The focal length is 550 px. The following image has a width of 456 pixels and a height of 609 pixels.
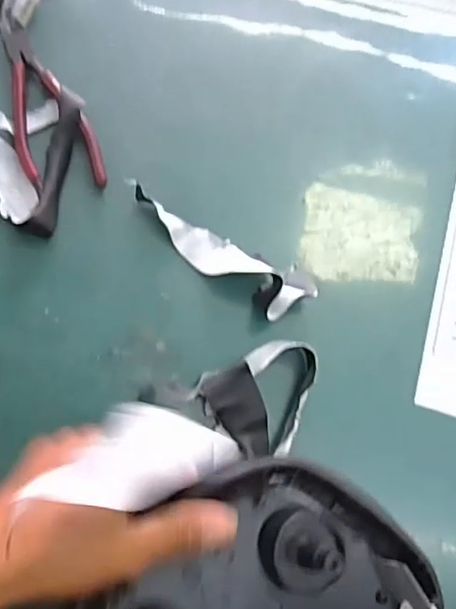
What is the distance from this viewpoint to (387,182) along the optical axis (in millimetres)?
417

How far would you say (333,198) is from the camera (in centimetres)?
41.1

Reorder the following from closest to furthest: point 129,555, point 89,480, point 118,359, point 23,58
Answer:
1. point 89,480
2. point 129,555
3. point 118,359
4. point 23,58

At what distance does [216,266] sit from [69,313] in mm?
102

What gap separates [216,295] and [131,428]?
0.151 metres

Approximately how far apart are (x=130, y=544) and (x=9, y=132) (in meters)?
0.289

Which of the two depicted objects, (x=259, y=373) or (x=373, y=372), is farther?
(x=373, y=372)

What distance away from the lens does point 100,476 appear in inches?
8.58

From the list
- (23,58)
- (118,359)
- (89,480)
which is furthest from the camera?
(23,58)

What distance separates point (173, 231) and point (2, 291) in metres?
0.122

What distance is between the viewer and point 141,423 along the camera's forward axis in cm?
24.3

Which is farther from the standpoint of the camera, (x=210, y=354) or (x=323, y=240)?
(x=323, y=240)

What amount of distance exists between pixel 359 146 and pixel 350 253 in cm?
8.2

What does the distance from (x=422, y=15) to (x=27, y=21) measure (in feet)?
1.011

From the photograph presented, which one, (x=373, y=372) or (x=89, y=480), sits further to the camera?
(x=373, y=372)

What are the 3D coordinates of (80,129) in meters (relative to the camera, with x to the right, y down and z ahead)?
(-0.108, -0.125, 0.384)

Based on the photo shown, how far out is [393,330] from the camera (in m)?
0.399

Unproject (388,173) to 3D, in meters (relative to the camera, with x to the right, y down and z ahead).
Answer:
(0.109, -0.093, 0.420)

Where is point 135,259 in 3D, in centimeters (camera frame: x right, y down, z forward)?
(-6.5, -3.0, 37.0)

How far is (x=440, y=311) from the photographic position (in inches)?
15.69

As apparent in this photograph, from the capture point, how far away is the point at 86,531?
238 mm

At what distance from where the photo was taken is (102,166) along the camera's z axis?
1.240 feet

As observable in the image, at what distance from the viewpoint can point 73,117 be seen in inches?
15.20
